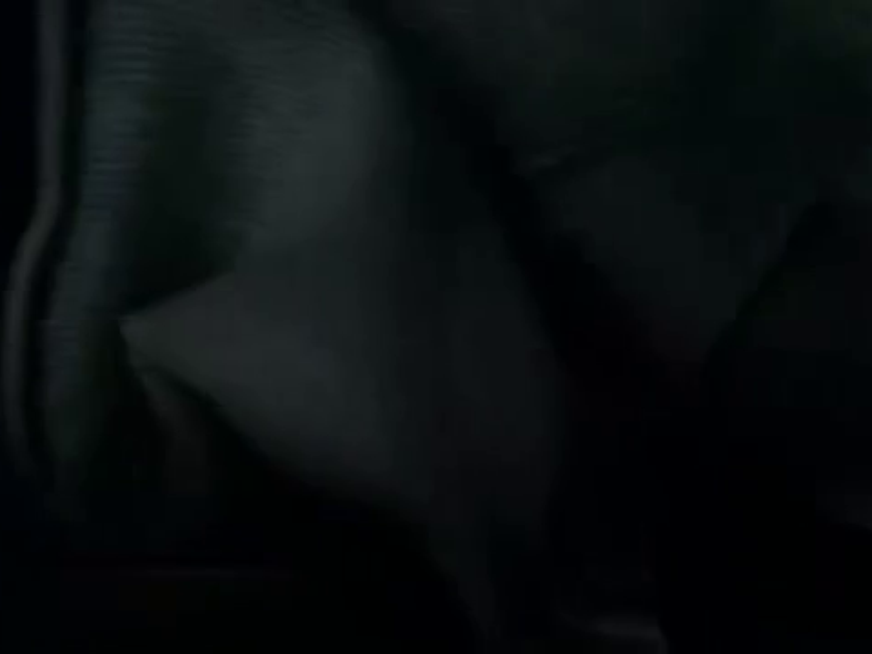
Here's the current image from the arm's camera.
Let me know the depth of the grey garment seen at (505, 251).
Answer:
4.2 in
Is the gripper's aim off the grey garment seen at (505, 251) by no more than 2 in? Reply YES or NO.
Answer:
YES
